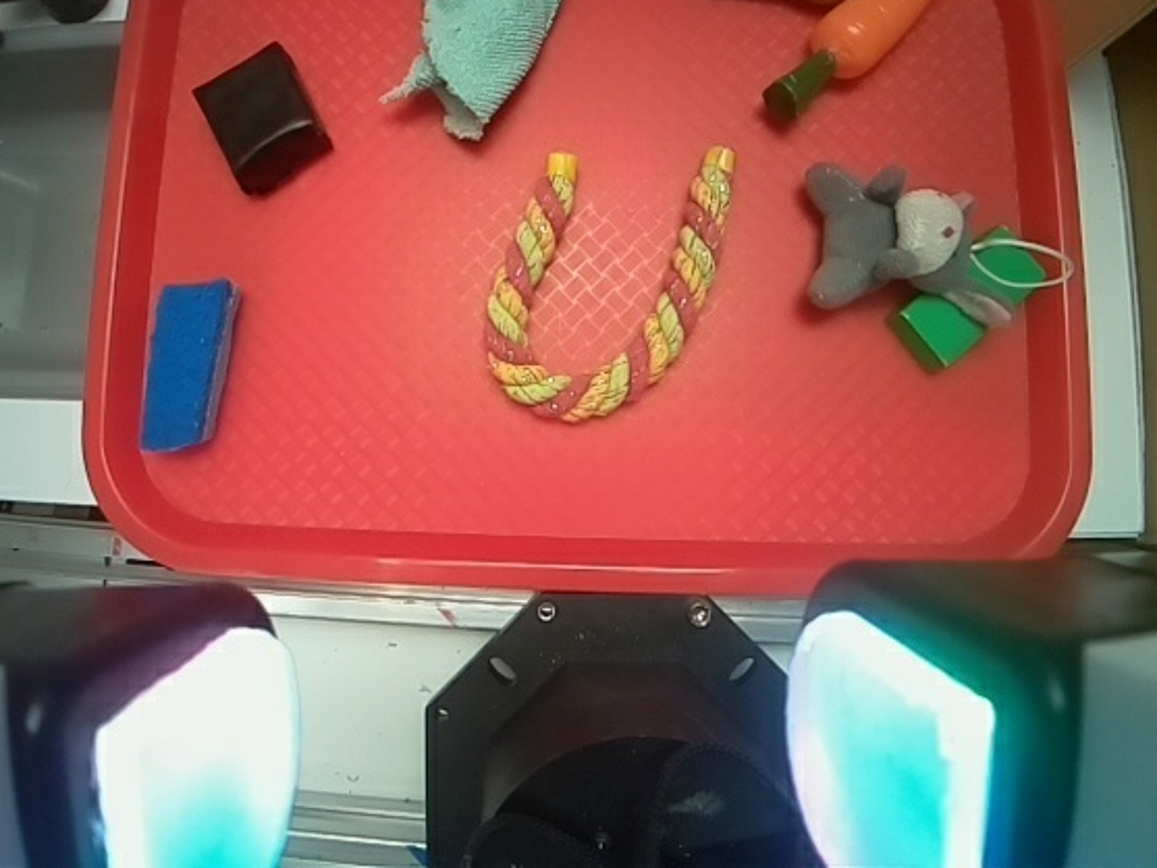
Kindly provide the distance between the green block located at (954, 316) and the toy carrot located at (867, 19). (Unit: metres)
about 0.125 m

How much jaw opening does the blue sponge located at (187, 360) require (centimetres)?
about 3.3 cm

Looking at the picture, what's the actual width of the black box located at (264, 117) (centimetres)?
about 4.0 cm

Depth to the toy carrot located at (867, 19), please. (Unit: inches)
about 10.5 in

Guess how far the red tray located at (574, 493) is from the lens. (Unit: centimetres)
about 27.4 cm

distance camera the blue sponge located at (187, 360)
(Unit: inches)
about 10.7 in

